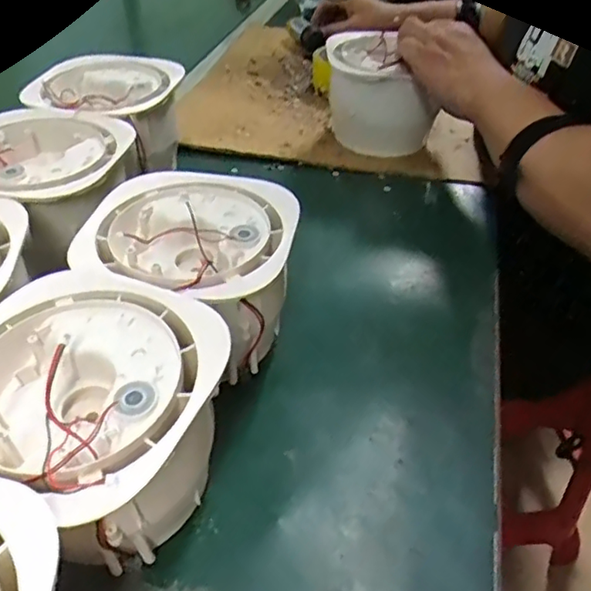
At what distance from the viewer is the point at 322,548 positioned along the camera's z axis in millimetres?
330

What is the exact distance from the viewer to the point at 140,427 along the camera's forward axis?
0.274 m

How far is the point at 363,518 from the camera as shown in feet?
1.130

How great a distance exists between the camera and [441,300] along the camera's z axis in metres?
0.482

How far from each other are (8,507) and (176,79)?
48.6 centimetres

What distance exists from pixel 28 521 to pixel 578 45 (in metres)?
0.612

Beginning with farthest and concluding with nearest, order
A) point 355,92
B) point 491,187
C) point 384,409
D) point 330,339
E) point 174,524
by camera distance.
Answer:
1. point 355,92
2. point 491,187
3. point 330,339
4. point 384,409
5. point 174,524

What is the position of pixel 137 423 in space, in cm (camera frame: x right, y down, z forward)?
(-7.4, 6.0, 27.4)

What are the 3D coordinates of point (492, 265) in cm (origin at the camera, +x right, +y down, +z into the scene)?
(18.0, -2.7, 53.3)

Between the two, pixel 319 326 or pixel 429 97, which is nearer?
pixel 319 326

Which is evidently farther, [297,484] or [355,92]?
[355,92]

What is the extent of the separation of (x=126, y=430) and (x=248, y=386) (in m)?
0.147

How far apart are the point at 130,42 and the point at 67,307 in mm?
1625

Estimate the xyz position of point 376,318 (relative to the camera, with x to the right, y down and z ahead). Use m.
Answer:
(0.066, 0.019, 0.480)

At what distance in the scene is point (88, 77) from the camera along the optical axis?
2.013 feet

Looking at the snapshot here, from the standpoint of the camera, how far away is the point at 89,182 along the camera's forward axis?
0.455m

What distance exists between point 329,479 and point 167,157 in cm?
38.6

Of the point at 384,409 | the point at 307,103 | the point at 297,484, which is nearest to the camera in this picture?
the point at 297,484

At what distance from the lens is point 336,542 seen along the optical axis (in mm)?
332

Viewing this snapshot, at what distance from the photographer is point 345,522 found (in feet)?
1.118

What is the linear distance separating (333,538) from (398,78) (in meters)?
0.480

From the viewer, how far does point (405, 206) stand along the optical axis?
0.634 m

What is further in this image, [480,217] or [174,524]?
[480,217]
